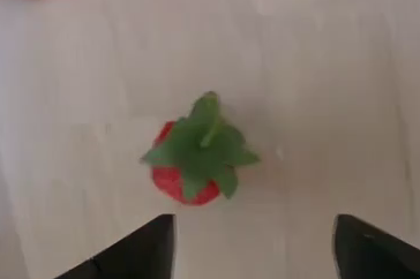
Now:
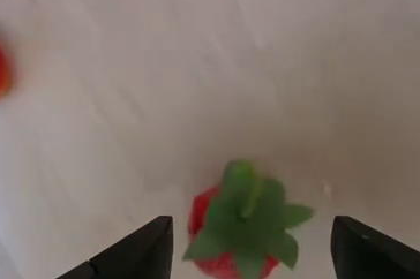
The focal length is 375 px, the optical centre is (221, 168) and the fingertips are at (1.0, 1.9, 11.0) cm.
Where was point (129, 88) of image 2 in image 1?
[141, 19]
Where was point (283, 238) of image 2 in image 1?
[228, 172]
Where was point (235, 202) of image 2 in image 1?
[197, 131]
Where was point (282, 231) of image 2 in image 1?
[230, 167]
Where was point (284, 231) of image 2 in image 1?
[232, 168]
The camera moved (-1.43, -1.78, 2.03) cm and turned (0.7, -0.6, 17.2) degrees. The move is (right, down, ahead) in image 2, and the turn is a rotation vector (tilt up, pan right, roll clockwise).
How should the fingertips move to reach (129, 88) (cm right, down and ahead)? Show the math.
Match in image 1: (141, 19)
Lens distortion: small
With the camera's turn undone = (141, 19) rotated by (-0.7, 0.6, -17.2) degrees = (106, 54)
Shift in y = 54 - 88 = -34 px
Pixels from centre = 54 - 168 = -114 px
Depth = (focal length * move down - pixels from centre * move ahead) / shift = (375 * (-1.78) - (-114) * 2.03) / (-34) = (-667.5 - (-231.42)) / (-34) = -436.08 / (-34) = 12.8 cm
Right of the camera = (x - centre x) * depth / focal length = (129 - 221) * 12.8 / 375 = -3.1 cm
Down from the camera = (y - centre y) * depth / focal length = (88 - 168) * 12.8 / 375 = -2.7 cm
From the fingertips = (right, down, depth) - fingertips = (-3.1, -2.7, 12.8) - (1.0, 1.9, 11.0) = (-4.1, -4.6, 1.8) cm
Is that point where the fingertips would close? no
